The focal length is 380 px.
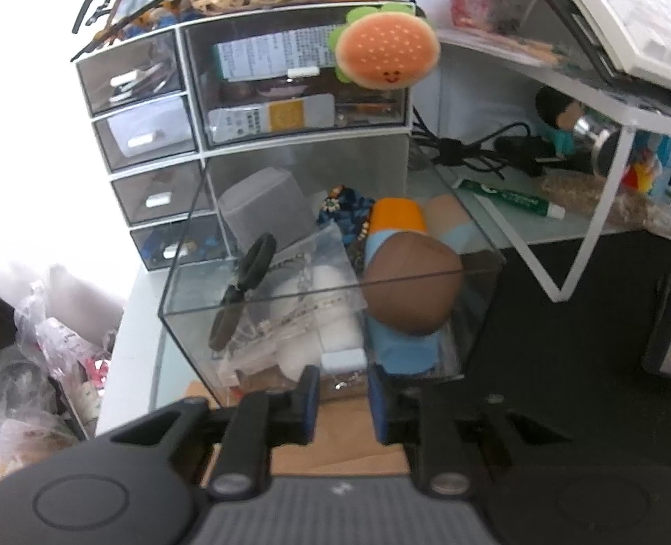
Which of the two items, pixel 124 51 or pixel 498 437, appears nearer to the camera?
pixel 498 437

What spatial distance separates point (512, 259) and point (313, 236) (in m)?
0.160

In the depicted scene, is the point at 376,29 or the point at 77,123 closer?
the point at 376,29

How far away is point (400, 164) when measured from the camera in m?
0.264

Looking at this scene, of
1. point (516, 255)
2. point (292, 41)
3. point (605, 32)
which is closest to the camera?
point (605, 32)

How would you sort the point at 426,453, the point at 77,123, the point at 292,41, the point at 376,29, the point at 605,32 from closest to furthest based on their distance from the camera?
the point at 426,453, the point at 605,32, the point at 376,29, the point at 292,41, the point at 77,123

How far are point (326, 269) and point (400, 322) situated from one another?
48mm

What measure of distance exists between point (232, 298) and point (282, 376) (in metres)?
0.051

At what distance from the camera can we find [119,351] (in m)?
0.227

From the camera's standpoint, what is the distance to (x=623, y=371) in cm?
18.4

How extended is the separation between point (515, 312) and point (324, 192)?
0.163m

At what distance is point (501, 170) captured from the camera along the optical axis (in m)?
0.377

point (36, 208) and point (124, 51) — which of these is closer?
point (124, 51)

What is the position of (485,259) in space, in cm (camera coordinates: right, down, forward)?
(6.8, -0.6, 15.8)

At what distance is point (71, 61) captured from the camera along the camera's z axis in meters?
0.207

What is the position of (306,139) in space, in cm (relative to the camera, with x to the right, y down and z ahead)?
(-2.0, -9.0, 23.8)

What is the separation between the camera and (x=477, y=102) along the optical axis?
1.260 feet

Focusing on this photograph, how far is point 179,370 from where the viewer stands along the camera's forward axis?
21.7 cm

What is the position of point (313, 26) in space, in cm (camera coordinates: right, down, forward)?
(-1.4, -15.1, 19.1)

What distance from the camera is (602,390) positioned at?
0.177 m

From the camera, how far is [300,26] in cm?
19.0

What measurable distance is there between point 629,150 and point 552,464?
186 millimetres

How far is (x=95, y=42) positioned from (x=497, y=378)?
34.0 centimetres
